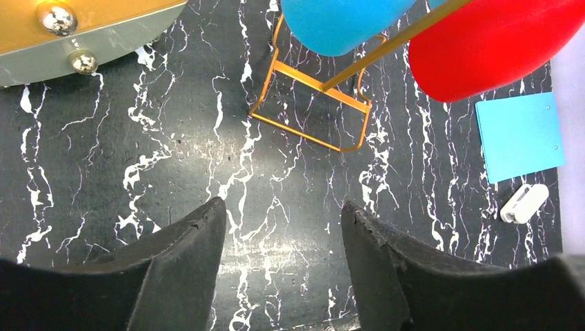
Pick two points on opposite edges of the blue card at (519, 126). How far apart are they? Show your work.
Physical size ≈ 15.9 cm
Endpoints: (514, 97), (527, 173)
Size in pixels = √((527 − 514)² + (173 − 97)²) = 77 px
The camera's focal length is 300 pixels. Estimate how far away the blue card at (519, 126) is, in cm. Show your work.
Distance from the camera = focal length × physical size ÷ size in pixels = 300 × 15.9 ÷ 77 = 61.9 cm
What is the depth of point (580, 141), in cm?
66.3
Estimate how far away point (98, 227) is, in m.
0.32
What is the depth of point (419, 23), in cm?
22.9
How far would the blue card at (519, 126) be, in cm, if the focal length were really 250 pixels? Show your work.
Distance from the camera = focal length × physical size ÷ size in pixels = 250 × 15.9 ÷ 77 = 51.6 cm
